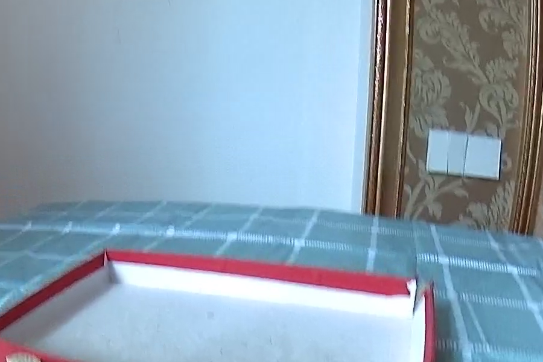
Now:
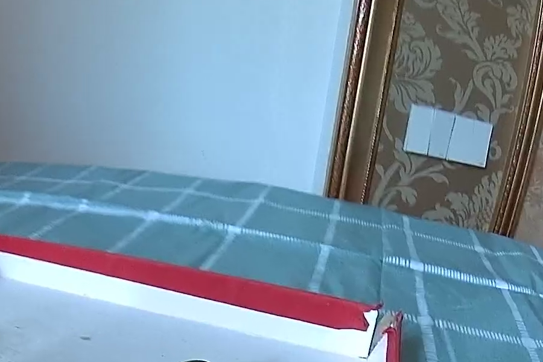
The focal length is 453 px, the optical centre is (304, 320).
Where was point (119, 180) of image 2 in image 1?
[191, 212]
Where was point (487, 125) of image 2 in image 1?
[497, 140]
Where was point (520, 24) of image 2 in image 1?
[515, 46]
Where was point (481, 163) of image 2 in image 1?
[495, 175]
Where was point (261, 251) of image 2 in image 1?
[323, 257]
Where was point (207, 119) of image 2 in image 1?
[254, 156]
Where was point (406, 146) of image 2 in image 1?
[428, 167]
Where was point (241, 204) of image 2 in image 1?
[299, 224]
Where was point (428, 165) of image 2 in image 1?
[449, 182]
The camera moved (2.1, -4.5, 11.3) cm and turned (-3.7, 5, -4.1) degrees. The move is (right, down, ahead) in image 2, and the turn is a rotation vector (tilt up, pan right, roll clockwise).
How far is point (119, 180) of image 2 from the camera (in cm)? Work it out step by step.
Match in image 1: (191, 212)
Lens distortion: too large to triangulate
Depth by eye ≈ 53.2 cm
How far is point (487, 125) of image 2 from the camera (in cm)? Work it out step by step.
Match in image 1: (497, 140)
Lens distortion: too large to triangulate
Depth by eye ≈ 73.7 cm
